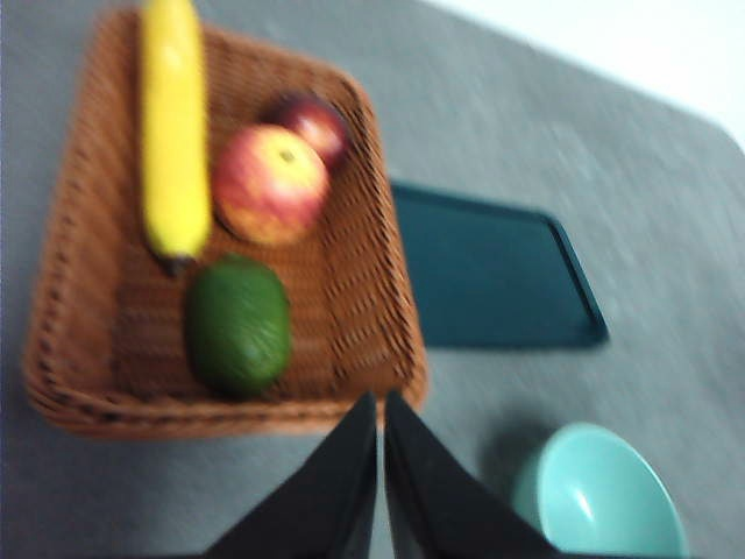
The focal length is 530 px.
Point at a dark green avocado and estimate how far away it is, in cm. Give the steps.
Position in the image: (239, 325)
Opposite edges: (238, 255), (238, 397)
Size in the image = 397 - 255 = 142 px
Physical size ~ 7.8 cm
Depth = focal length * physical size / size in the image = 530 * 7.8 / 142 = 29.1 cm
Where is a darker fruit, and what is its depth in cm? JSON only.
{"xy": [312, 122], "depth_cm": 35.8}
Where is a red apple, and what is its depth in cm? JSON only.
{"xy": [269, 182], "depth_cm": 31.5}
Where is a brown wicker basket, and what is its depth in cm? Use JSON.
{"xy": [373, 292], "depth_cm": 34.4}
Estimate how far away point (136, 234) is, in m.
0.323
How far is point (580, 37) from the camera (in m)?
0.840
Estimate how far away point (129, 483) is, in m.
0.264
